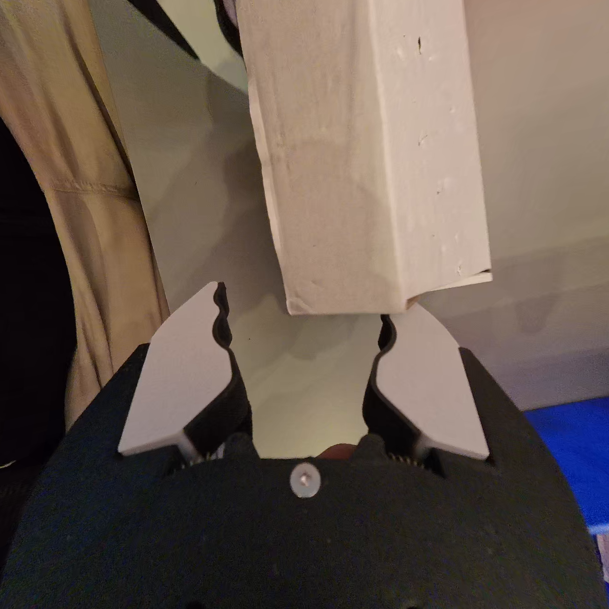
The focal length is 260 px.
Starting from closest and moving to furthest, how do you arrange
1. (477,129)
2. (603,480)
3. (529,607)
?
(529,607), (603,480), (477,129)

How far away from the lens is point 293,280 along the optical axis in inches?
4.26

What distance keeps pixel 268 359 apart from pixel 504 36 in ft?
0.96

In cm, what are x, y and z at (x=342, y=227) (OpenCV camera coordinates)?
(1.4, -2.8, 9.3)

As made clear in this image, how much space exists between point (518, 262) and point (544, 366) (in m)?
0.09

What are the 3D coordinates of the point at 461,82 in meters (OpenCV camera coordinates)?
(0.082, -0.116, 0.133)

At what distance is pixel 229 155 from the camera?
199 millimetres

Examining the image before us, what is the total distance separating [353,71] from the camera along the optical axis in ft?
0.28

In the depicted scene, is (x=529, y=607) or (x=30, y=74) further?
(x=30, y=74)

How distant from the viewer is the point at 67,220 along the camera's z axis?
0.671 ft

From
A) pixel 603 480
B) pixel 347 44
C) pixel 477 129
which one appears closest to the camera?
pixel 347 44

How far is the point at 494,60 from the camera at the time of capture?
182 millimetres

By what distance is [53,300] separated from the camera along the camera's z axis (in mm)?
199

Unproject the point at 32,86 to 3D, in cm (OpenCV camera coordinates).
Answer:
(-21.5, -17.2, 20.2)

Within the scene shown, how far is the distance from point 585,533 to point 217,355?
0.09 metres

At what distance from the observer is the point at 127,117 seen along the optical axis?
20.0 cm

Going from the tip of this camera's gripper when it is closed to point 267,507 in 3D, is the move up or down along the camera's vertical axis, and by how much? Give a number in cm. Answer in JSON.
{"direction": "down", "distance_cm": 4.6}

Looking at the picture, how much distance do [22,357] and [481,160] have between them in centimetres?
36.2

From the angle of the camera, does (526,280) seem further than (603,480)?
Yes

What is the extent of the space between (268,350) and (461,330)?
0.16 meters

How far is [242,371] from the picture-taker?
0.22 meters

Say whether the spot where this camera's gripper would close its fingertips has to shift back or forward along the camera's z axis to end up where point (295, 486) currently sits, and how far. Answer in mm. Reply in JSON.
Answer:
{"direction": "back", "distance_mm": 94}

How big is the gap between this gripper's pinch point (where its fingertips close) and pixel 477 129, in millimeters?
179

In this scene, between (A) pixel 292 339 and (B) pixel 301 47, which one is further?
(A) pixel 292 339

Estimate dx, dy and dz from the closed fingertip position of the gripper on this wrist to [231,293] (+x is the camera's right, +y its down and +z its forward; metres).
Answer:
(-0.061, 0.001, 0.069)

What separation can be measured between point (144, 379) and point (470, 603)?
0.08m

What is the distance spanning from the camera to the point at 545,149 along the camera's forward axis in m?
0.19
